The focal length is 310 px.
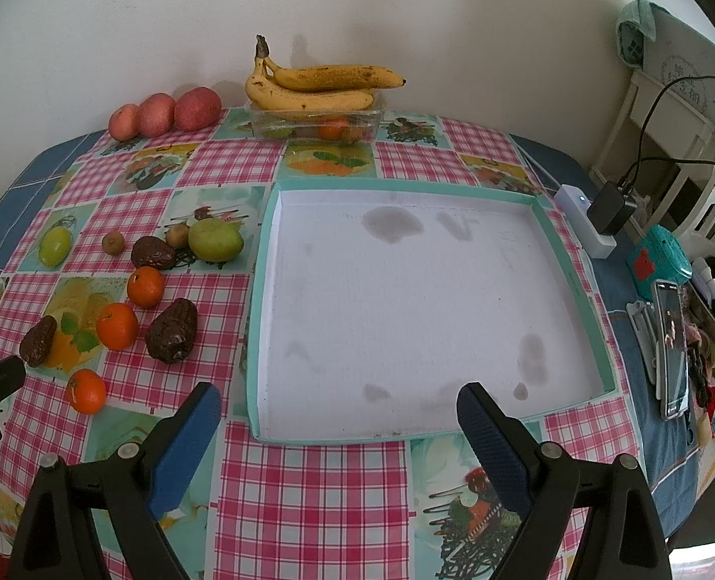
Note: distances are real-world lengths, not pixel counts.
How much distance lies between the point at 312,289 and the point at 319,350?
0.051m

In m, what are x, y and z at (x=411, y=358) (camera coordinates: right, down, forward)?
(0.039, 0.048, 0.216)

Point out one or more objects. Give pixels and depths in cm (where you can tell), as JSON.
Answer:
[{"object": "tray", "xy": [432, 315], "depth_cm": 23.7}, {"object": "phone", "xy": [673, 346]}]

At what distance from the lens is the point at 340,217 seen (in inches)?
11.21

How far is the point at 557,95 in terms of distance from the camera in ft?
1.318

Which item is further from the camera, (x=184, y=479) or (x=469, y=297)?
(x=469, y=297)

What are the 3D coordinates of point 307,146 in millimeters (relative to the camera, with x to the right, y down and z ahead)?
(-61, -182, 361)

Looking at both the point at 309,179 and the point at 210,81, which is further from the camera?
the point at 210,81

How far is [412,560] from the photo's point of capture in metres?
0.134

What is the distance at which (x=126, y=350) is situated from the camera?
7.66 inches

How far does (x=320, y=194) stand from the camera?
284 millimetres

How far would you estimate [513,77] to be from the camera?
0.394 meters

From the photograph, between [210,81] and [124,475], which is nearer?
[124,475]

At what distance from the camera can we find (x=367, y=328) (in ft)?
0.741

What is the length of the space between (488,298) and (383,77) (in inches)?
11.86

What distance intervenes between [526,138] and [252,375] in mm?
601

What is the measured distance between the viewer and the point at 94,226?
26.5cm

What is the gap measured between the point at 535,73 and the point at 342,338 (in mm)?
549
